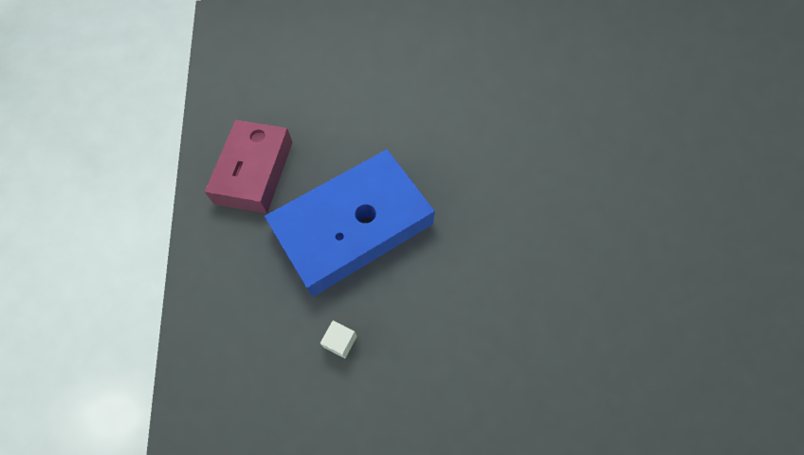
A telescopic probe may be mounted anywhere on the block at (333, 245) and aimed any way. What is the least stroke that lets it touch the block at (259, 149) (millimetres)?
23

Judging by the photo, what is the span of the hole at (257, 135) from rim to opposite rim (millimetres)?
21

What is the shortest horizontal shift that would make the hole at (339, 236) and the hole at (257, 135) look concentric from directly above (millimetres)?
195

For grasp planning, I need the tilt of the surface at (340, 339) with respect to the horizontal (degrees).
0

